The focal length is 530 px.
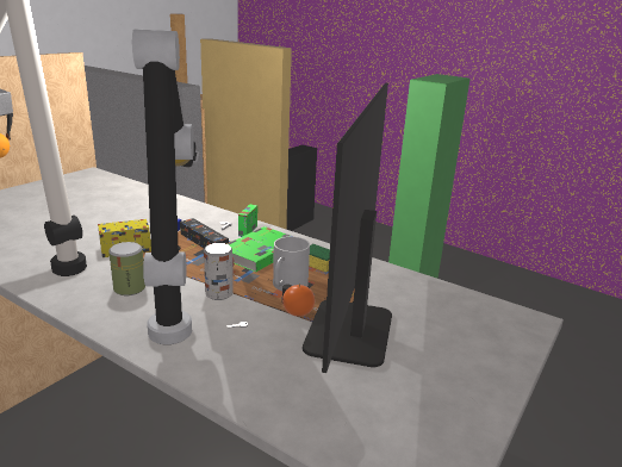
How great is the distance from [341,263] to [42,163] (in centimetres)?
81.7

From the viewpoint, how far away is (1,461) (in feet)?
6.20

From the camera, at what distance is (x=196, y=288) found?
1.31 m

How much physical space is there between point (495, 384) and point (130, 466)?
56.09 inches

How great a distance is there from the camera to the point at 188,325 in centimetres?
111.2

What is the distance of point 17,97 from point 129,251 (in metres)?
0.98

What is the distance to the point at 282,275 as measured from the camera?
4.245 feet

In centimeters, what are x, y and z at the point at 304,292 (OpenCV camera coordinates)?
(-1.4, 13.2, 118.5)

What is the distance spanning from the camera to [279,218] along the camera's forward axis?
2.85 meters

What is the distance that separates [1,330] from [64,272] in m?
0.92

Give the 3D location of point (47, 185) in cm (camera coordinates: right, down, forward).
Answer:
(-62.3, -11.3, 126.6)

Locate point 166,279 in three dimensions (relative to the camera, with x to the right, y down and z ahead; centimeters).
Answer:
(-28.3, 9.1, 104.5)

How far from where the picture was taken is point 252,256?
4.628 feet

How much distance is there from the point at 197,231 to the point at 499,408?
0.92 meters

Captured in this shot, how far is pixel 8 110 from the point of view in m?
1.53

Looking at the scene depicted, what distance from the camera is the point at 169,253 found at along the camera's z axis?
1043 mm

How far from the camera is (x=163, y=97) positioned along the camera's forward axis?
3.214 ft

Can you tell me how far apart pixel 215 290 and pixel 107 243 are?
0.38 meters
